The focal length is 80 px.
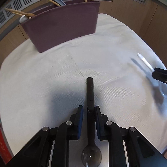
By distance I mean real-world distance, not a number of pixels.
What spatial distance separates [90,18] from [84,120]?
0.22 meters

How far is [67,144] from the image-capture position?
0.05 metres

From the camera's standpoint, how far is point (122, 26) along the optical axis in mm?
206

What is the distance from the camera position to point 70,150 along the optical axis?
0.323ft

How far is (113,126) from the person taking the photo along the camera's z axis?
6.8cm

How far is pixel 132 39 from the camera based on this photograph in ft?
0.58

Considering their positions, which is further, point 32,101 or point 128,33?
point 128,33

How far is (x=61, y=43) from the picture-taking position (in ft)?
0.61

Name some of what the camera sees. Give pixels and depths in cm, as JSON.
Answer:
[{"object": "dark spoon", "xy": [90, 97], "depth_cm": 12.5}]

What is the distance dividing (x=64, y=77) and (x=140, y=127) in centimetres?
17.7

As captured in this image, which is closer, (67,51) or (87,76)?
(87,76)

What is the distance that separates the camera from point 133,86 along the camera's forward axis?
0.13m

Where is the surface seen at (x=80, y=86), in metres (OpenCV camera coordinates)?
(-0.005, 0.005, 0.140)

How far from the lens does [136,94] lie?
0.417 ft

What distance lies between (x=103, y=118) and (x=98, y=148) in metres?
0.06

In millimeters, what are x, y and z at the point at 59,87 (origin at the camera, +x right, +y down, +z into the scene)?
(-44, 7, 142)

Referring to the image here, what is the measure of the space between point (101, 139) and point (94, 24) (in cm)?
24.1
